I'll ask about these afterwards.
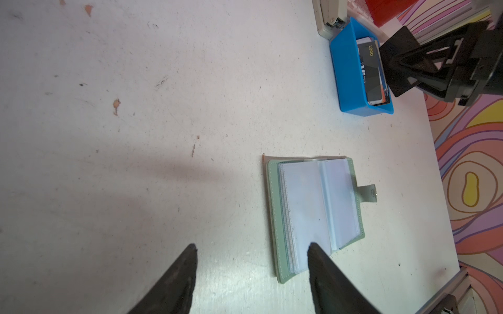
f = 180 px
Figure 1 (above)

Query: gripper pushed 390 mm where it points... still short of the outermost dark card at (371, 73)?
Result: No.
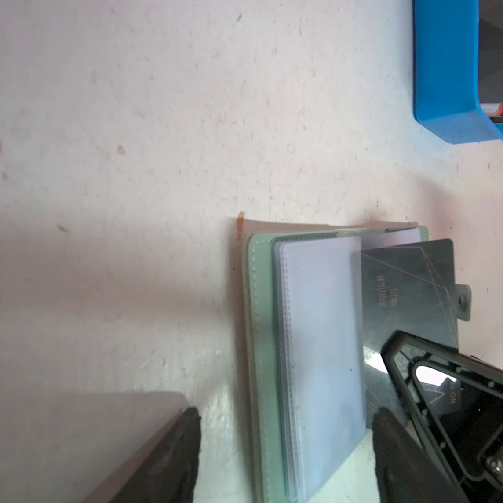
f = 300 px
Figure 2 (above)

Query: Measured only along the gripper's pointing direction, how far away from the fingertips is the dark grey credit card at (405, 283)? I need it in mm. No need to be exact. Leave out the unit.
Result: 65
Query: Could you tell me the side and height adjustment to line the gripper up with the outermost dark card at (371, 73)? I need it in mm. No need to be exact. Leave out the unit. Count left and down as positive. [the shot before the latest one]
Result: -176, -72
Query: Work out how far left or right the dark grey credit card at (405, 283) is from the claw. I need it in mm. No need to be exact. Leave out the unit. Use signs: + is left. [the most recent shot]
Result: -61
